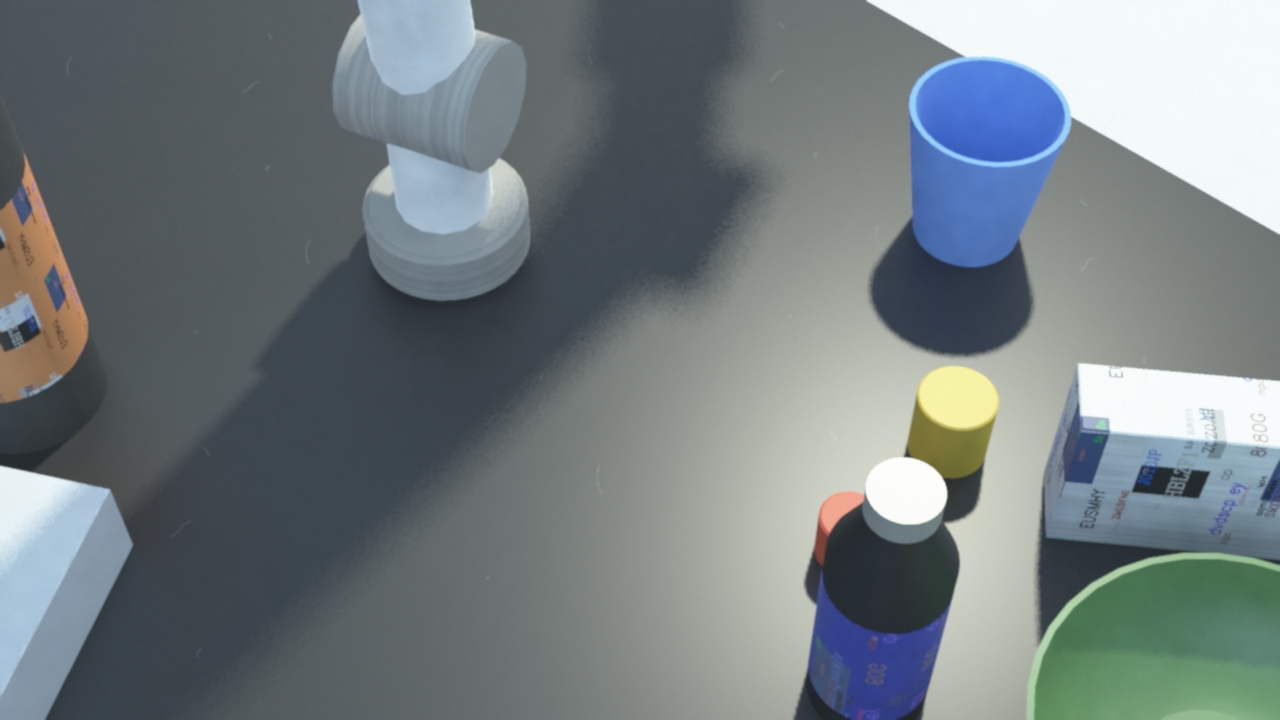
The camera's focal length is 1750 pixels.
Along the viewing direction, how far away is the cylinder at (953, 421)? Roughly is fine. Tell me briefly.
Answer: The cylinder at (953, 421) sits about 81 centimeters away.
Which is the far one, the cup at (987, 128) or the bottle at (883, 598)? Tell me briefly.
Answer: The more distant is the cup.
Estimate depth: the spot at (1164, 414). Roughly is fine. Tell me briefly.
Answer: Roughly 75 centimeters.
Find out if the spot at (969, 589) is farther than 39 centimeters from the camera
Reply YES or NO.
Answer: YES
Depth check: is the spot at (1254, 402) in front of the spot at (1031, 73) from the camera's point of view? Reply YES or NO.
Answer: YES
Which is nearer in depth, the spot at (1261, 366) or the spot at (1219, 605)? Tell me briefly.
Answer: Should be the spot at (1219, 605).
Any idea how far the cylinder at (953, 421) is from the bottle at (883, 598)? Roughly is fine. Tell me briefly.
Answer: Best guess: 16 centimeters.
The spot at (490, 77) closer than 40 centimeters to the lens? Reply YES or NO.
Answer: NO
